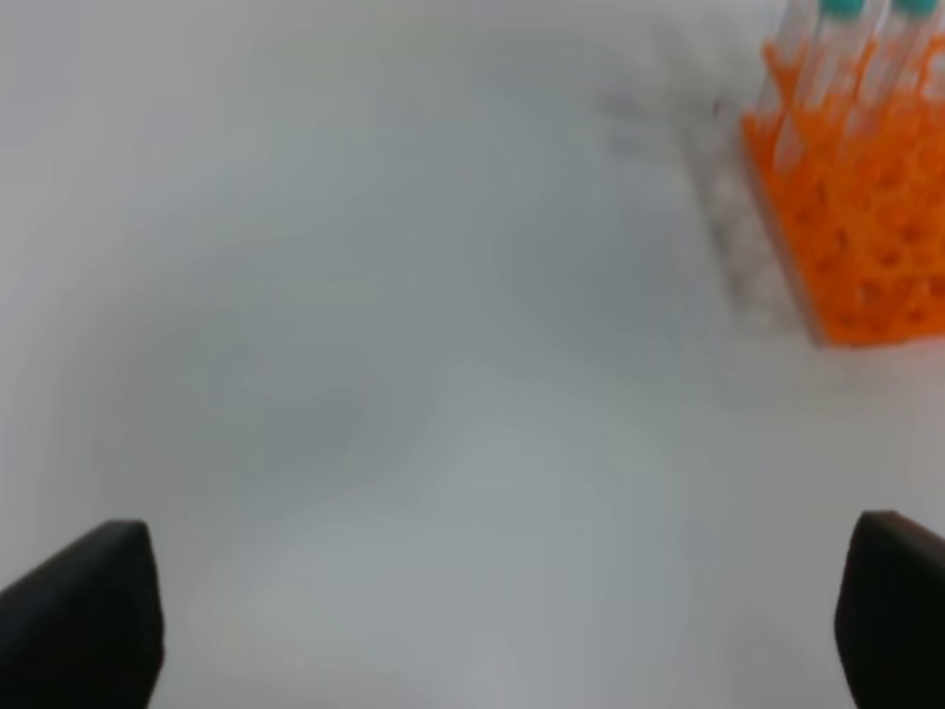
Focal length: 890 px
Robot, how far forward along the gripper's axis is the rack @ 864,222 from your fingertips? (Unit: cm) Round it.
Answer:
31cm
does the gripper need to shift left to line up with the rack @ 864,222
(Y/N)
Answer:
N
